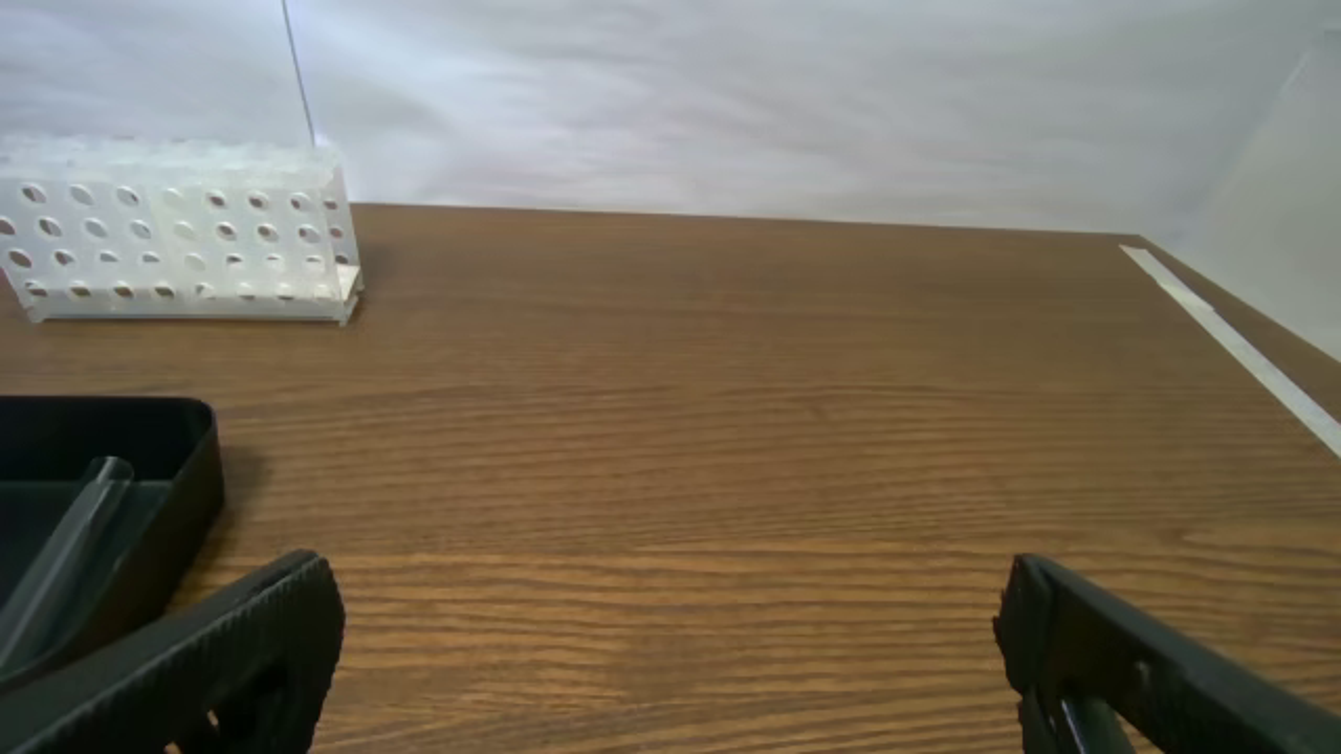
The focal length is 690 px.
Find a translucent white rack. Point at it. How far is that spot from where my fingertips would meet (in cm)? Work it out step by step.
Where the fingertips would meet: pixel (674, 587), depth ~ 9.8 cm
Translucent white rack: pixel (179, 229), depth ~ 38.4 cm
Forward = object depth - fingertip depth = 38.4 - 9.8 = 28.6 cm
Right of the fingertips ~ -27.9 cm
Down from the fingertips ~ -11.7 cm
Total distance = sqrt(forward**2 + right**2 + down**2) = sqrt(28.6**2 + (-27.9)**2 + (-11.7)**2) = 41.6 cm
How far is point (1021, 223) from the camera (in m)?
0.667
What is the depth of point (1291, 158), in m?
0.604
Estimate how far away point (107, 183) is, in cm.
36.5
